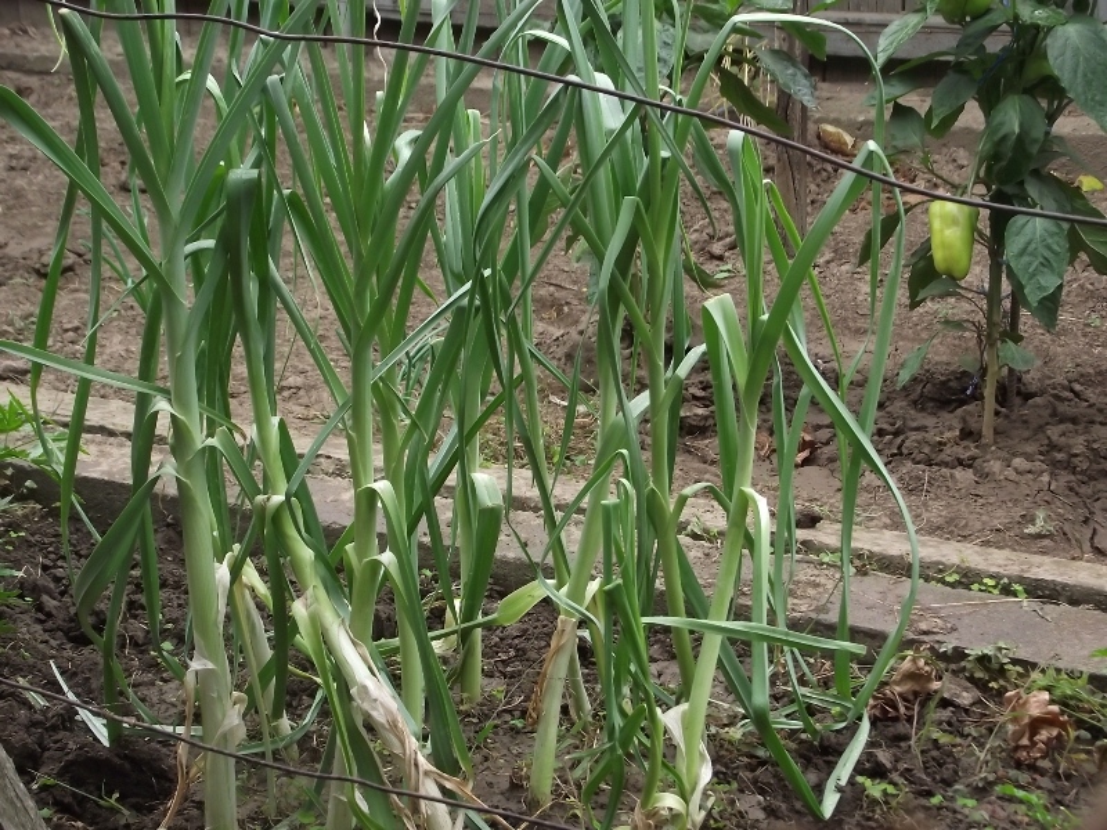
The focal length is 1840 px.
The real-world width of the pepper leaf at x=1037, y=255 is close to 7 centimeters.
The estimated width of the dried brown leaf at x=1034, y=724 is 6 centimeters.
For the green bell pepper at x=952, y=238, the width is 5 centimeters.
Between the dried brown leaf at x=1034, y=724 and the plant stem at x=991, y=335, the lens is nearest to the dried brown leaf.
The overall length of the green bell pepper at x=952, y=238 works out to 9 centimeters.
Between the pepper leaf at x=1037, y=255 and the green bell pepper at x=952, y=238, the distance is 14 centimeters.
